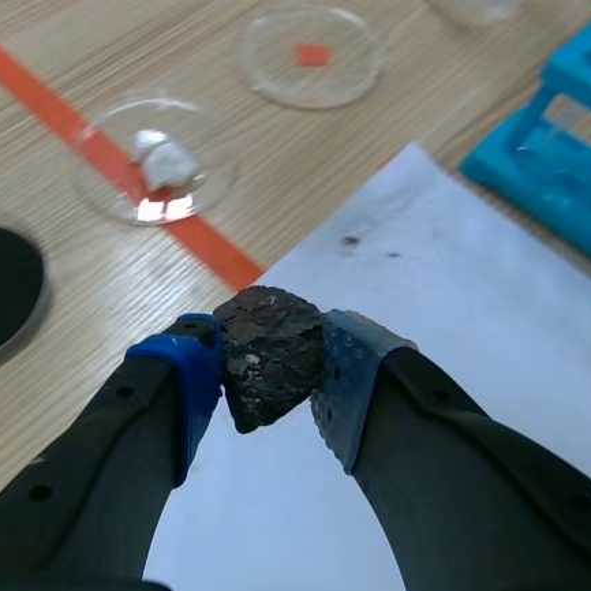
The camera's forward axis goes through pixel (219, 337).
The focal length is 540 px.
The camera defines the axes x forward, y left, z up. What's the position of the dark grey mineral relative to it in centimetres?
(13.6, -1.4, 0.2)

